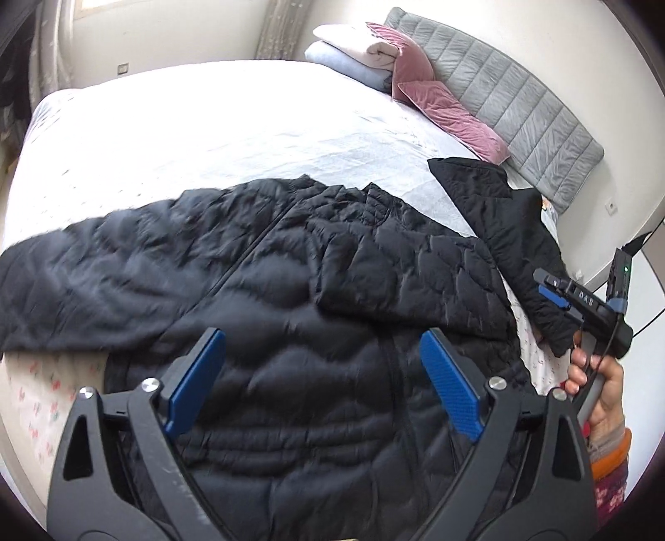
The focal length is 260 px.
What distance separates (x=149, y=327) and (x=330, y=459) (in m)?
0.189

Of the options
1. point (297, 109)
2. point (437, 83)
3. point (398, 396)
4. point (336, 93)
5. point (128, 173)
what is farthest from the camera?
point (437, 83)

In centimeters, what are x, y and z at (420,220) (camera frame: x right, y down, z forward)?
(16.9, -7.9, 41.6)

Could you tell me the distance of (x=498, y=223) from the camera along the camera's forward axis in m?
0.471

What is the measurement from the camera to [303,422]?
0.603 ft

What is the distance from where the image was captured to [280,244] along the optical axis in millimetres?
283

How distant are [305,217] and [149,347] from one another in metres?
0.236

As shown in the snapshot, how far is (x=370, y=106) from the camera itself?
809 millimetres

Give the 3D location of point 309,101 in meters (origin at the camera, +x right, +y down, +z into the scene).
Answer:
(-0.043, -0.498, 0.654)

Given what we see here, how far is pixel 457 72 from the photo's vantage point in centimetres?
103.5

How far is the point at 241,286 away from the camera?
0.769 feet

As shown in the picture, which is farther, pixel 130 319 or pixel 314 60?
pixel 314 60

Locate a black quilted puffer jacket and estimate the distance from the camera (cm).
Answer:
[315, 266], 27.6 cm

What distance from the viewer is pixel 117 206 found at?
258 millimetres

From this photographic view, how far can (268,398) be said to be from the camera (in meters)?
0.183

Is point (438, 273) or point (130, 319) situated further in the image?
point (438, 273)

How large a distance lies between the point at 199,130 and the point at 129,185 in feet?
0.651

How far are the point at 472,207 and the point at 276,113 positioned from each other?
52.1 cm
